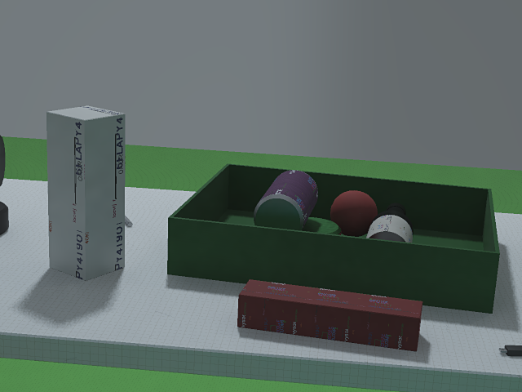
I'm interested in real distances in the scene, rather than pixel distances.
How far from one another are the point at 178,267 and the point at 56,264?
152mm

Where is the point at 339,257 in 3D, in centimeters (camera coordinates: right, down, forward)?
(9.5, 7.4, 108.4)

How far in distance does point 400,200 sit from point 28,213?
55.9 centimetres

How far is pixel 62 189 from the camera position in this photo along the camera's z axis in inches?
43.16

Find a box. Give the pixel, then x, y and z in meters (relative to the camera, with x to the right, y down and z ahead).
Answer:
(330, 314), at (0.074, 0.127, 0.963)

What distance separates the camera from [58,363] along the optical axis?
114.84 inches

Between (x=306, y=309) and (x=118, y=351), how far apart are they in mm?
203

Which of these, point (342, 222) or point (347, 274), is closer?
point (347, 274)

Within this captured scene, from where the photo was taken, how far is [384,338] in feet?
3.137

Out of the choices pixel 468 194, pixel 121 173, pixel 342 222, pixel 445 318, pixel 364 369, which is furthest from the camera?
pixel 468 194

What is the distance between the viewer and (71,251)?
110.9 cm

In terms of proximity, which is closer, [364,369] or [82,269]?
[364,369]

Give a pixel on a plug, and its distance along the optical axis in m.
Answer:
(511,350), 0.950 m

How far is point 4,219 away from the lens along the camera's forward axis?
1252 mm

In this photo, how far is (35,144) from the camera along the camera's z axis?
5897 mm

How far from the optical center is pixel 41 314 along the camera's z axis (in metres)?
1.003

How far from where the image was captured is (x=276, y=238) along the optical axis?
1.095 meters

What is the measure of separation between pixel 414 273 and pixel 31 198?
0.664 m

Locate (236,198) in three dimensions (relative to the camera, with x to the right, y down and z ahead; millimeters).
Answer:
(-39, 3, 1407)
